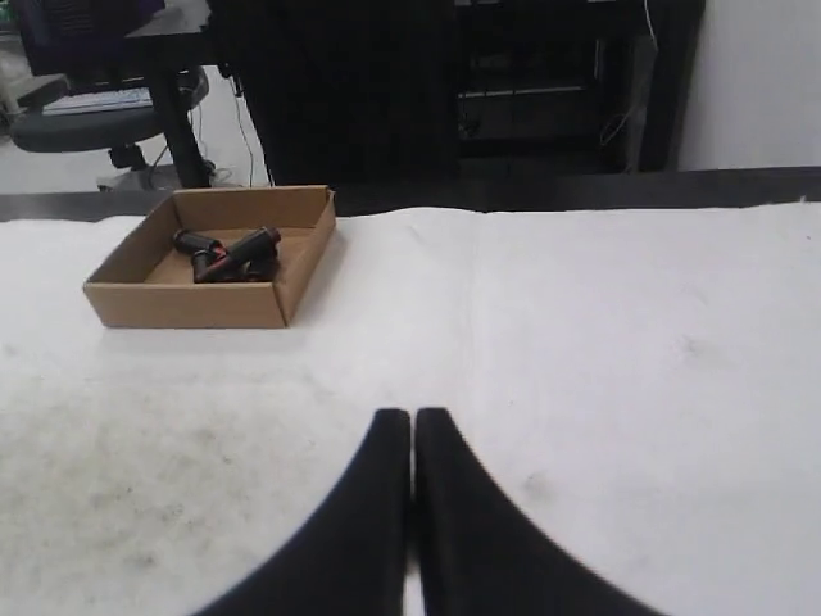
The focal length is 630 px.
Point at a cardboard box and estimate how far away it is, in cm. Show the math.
Location: (144, 288)
Endpoints: (108, 257), (320, 257)
Apparent size = 320 − 108 = 212 px
True size ≈ 17.1 cm
Depth = focal length × true size / apparent size = 630 × 17.1 / 212 = 50.8 cm
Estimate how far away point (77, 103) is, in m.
1.959
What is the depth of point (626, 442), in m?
0.357
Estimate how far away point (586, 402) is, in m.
0.385
